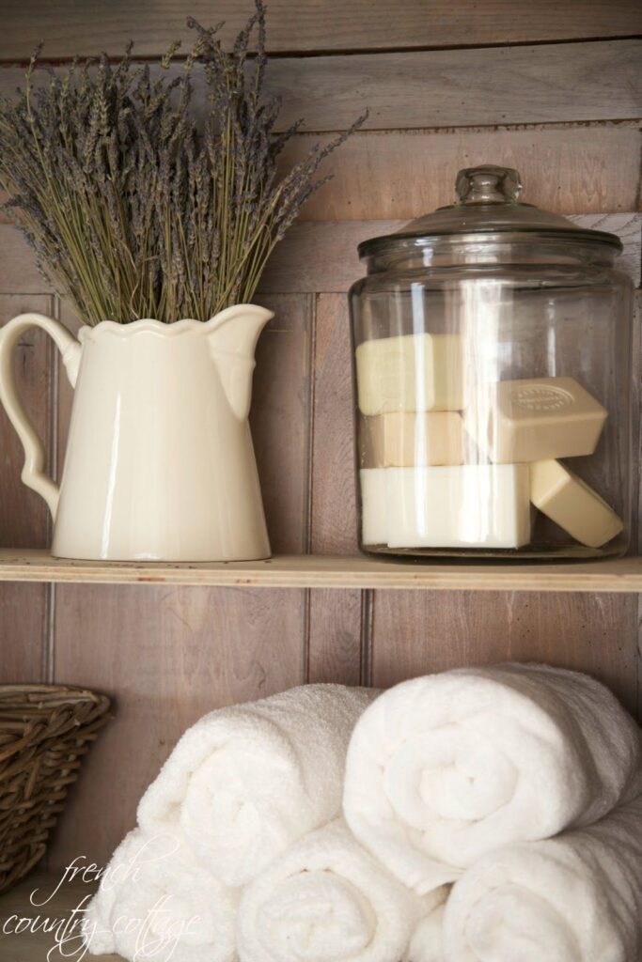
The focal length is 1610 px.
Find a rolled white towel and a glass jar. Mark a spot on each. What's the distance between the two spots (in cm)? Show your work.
Rolled white towel: pixel (256, 777), depth ≈ 112.0 cm
Glass jar: pixel (493, 382), depth ≈ 118.0 cm
Difference across the image ≈ 32.8 cm
Depth difference = 118.0 − 112.0 = 6.0 cm
Total distance = √(difference across the image² + depth difference²) = √(32.8² + 6.0²) = 33.3 cm
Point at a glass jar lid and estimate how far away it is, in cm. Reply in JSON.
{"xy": [485, 215], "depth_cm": 120.6}
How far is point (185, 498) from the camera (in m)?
1.203
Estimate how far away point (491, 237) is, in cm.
119.0
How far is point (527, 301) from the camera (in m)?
1.212
